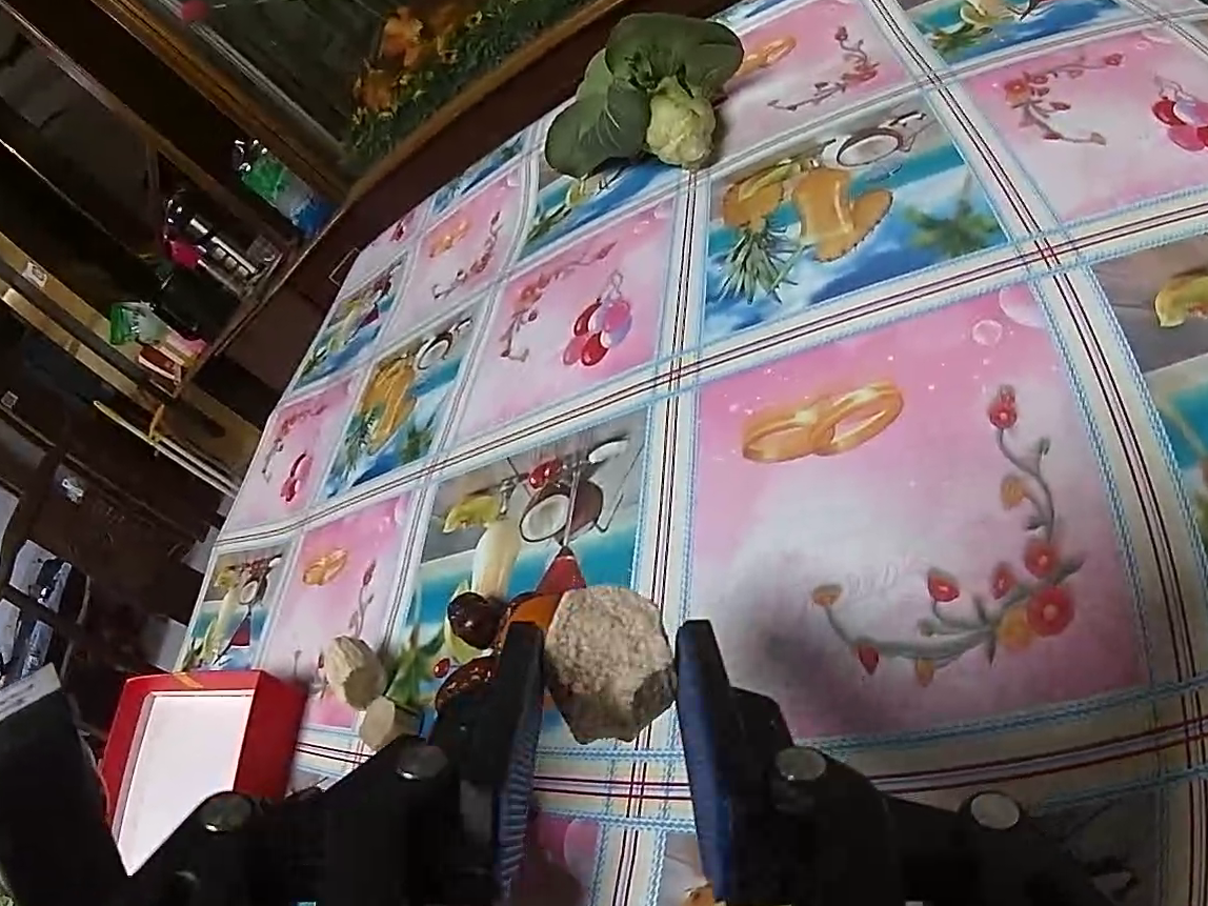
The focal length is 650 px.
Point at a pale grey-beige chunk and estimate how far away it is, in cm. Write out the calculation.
Pixel: (608, 662)
Edges: (602, 585), (615, 740)
Size in pixels = √((615 - 602)² + (740 - 585)²) = 156 px
Physical size ≈ 3.0 cm
Depth = focal length · physical size / size in pixels = 650 · 3.0 / 156 = 12.5 cm
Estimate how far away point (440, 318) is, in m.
0.44
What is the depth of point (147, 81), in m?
1.11
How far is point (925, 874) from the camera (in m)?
0.06
